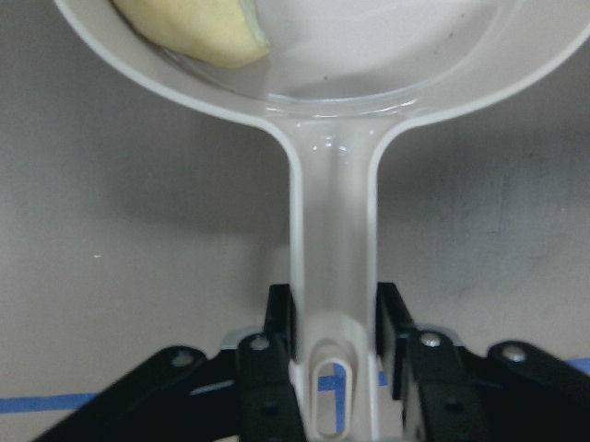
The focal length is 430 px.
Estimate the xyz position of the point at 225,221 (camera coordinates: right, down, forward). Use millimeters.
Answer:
(-39, 1, 223)

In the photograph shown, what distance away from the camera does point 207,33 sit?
6.75 inches

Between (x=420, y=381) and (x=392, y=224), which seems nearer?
(x=420, y=381)

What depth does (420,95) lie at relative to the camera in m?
0.18

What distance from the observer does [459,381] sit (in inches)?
3.52

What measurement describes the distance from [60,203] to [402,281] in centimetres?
18.3

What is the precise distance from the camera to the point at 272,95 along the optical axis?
18.7cm

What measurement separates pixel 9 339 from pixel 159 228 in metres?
0.10

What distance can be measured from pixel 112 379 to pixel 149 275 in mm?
61

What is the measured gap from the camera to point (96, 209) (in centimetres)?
21.7

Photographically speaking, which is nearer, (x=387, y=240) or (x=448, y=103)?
(x=448, y=103)

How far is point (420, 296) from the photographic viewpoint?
0.24 metres

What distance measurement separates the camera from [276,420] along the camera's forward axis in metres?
0.08

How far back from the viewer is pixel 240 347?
106 mm

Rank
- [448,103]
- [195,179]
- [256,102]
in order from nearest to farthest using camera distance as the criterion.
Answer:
[448,103]
[256,102]
[195,179]

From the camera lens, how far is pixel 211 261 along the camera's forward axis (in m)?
0.23

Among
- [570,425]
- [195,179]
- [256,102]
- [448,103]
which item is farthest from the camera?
[195,179]

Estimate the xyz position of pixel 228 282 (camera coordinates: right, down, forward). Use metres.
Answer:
(-0.038, 0.033, 0.227)

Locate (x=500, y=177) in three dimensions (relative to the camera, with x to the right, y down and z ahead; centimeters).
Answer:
(10.9, -2.3, 23.1)

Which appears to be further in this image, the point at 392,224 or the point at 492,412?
the point at 392,224

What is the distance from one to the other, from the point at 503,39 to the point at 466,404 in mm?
145

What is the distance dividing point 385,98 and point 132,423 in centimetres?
15.2

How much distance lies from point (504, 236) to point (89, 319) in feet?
0.75
